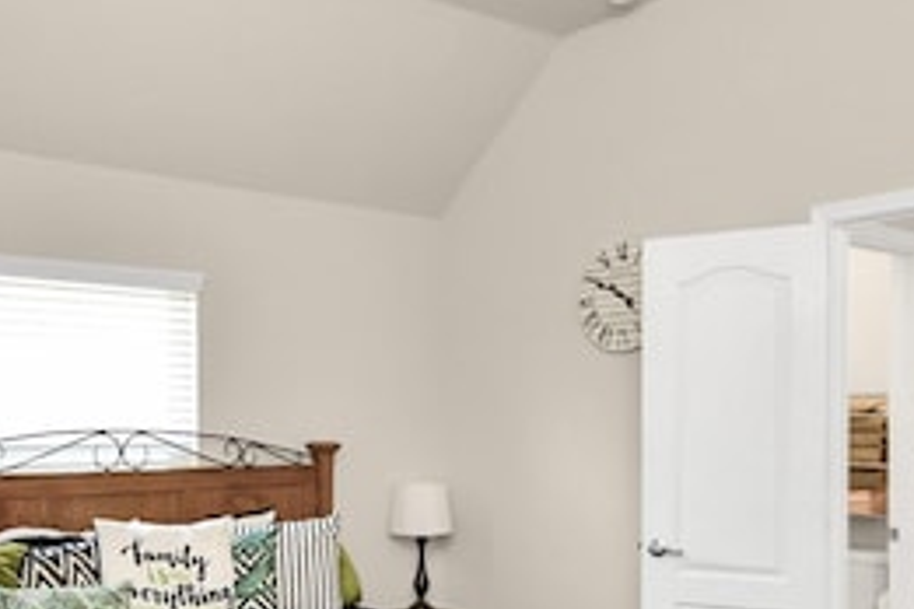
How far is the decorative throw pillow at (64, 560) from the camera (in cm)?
370.9
